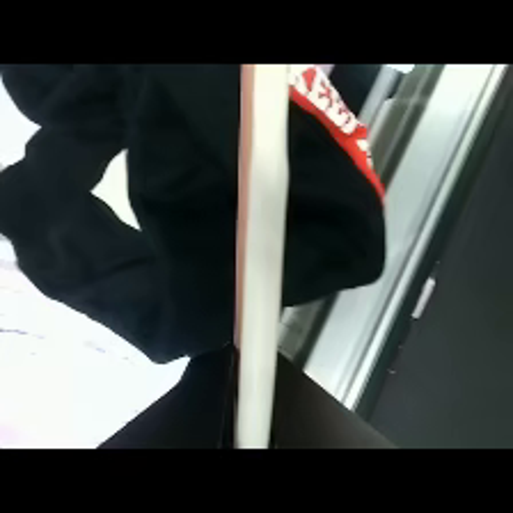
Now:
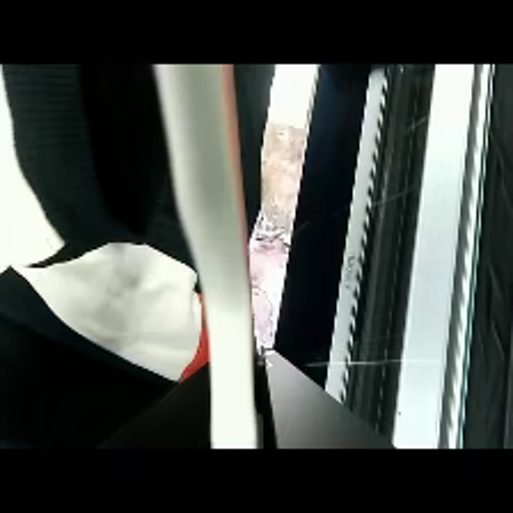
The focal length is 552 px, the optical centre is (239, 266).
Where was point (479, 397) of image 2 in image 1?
[489, 142]
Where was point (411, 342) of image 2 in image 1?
[444, 89]
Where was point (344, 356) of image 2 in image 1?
[387, 86]
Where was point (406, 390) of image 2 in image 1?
[429, 123]
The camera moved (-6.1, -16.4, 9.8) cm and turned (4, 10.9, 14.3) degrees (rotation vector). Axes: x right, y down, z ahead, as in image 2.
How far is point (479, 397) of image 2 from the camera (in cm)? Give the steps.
Match in image 1: (489, 142)
Lens distortion: small
With the camera's turn undone = (489, 142) rotated by (-4, -10.9, -14.3) degrees = (339, 147)
Disparity in y = 147 − 397 = -250 px
Pixels from centre = 147 − 266 = -119 px
Depth = (focal length × move down − pixels from centre × move ahead) / disparity = (552 × (-16.4) − (-119) × 9.8) / (-250) = (-9052.8 − (-1166.2)) / (-250) = -7886.6 / (-250) = 31.5 cm
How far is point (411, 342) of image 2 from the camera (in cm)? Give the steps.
Match in image 1: (444, 89)
Lens distortion: small
With the camera's turn undone = (444, 89) rotated by (-4, -10.9, -14.3) degrees = (288, 107)
Disparity in y = 107 − 342 = -235 px
Pixels from centre = 107 − 266 = -159 px
Depth = (focal length × move down − pixels from centre × move ahead) / disparity = (552 × (-16.4) − (-159) × 9.8) / (-235) = (-9052.8 − (-1558.2)) / (-235) = -7494.6 / (-235) = 31.9 cm
